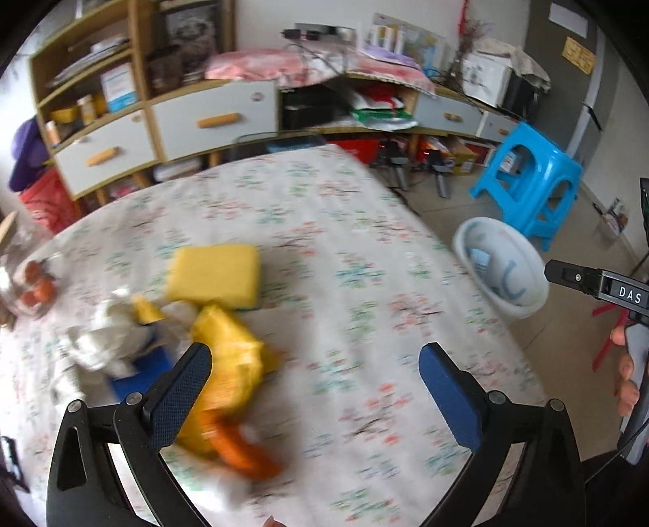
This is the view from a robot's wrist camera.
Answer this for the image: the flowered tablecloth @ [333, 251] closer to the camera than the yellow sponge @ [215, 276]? No
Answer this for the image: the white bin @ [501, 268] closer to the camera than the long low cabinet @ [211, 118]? Yes
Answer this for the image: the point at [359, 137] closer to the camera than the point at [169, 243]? No
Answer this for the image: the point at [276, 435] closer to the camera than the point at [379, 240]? Yes
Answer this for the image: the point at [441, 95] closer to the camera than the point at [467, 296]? No
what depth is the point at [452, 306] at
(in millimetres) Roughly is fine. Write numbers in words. Two hundred thirty-three millimetres
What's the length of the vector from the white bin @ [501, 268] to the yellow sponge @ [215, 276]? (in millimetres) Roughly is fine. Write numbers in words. Four hundred seventy-two millimetres
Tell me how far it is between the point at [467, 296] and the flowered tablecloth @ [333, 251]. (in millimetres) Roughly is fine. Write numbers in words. One hundred sixty-one millimetres
